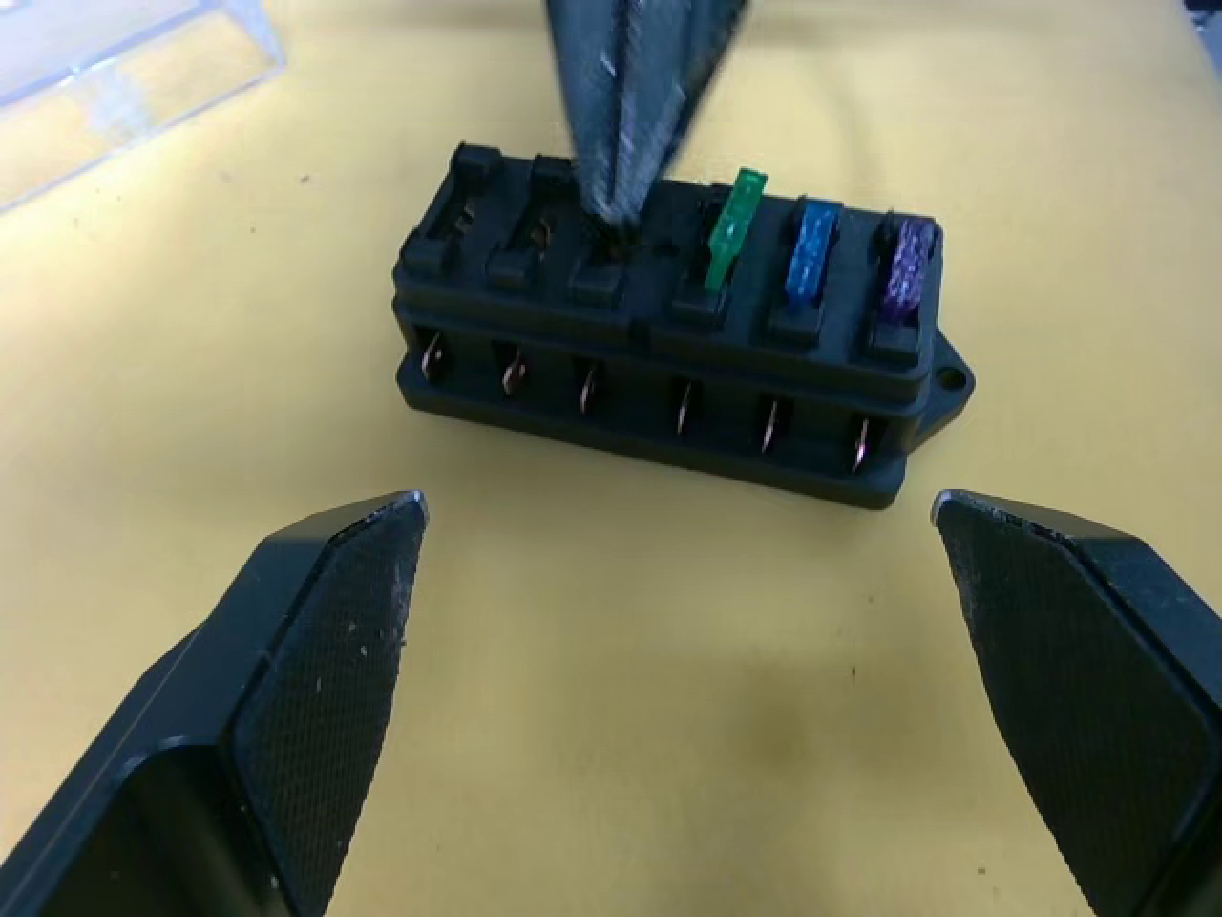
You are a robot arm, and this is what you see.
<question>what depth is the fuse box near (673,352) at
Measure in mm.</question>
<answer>About 129 mm</answer>
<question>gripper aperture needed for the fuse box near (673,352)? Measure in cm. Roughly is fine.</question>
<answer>About 5 cm</answer>
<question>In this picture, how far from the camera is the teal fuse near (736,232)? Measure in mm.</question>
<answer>About 128 mm</answer>
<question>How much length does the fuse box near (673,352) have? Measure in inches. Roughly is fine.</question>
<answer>About 4 in</answer>
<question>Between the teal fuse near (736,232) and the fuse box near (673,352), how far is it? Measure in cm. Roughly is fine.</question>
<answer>About 2 cm</answer>
